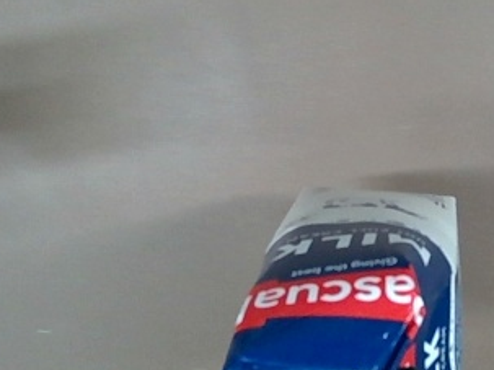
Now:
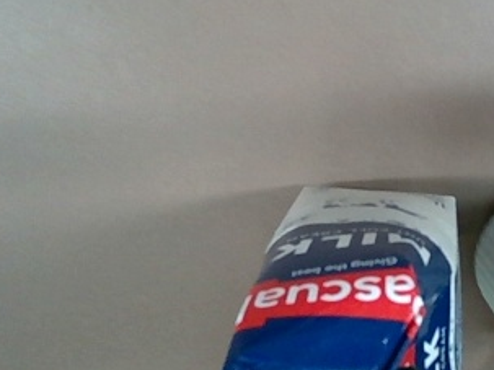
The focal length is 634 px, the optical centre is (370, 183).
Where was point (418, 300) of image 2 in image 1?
moved
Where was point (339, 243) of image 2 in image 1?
moved
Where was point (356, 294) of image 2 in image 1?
moved
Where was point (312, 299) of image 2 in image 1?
moved
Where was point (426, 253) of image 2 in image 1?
moved
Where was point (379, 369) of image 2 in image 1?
moved
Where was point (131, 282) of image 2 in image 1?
out of view
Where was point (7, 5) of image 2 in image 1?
out of view
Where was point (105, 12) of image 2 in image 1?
out of view
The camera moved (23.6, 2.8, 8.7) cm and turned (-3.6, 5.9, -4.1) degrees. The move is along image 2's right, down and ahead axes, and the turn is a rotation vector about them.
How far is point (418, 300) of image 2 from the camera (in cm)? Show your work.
Same point in image 1: it moved, so can't triangulate
Depth ≈ 15.3 cm
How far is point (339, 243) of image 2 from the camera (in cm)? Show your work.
Same point in image 1: it moved, so can't triangulate
Depth ≈ 18.3 cm
